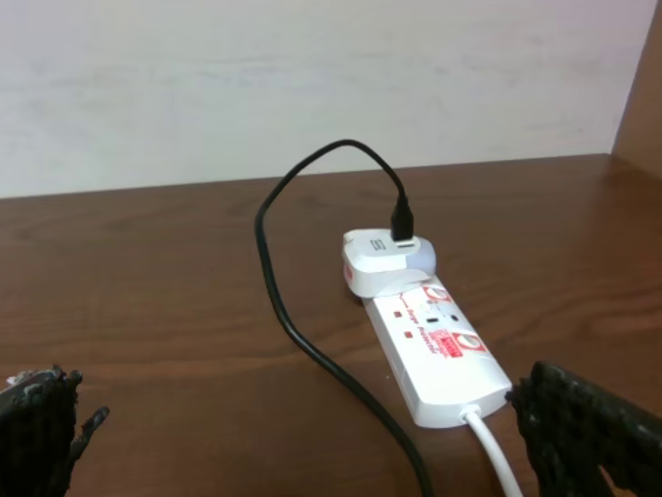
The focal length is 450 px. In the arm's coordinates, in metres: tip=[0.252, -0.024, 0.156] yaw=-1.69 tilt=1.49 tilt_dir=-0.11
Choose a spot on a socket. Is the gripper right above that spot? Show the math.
Socket: pixel (436, 344)
Where the gripper would land: below the image
Gap right in the image: about 0.094 m
Gap up in the image: about 0.169 m
Image right, in the arm's axes = (cos(yaw), sin(yaw)) = (cos(-1.69), sin(-1.69)) = (-0.119, -0.993)
Image up, in the arm's axes = (-sin(yaw), cos(yaw)) = (0.993, -0.119)
Move = gap right * image right + gap up * image up = 0.094 * (-0.119, -0.993) + 0.169 * (0.993, -0.119) = (0.157, -0.113) m
Goal = tip + move = (0.252, -0.024) + (0.157, -0.113) = (0.409, -0.137) m
Length of the move = sqrt(0.157^2 + (-0.113)^2) = 0.193 m
Lined up (within 0.02 m)? 0.193 >= 0.02, so no
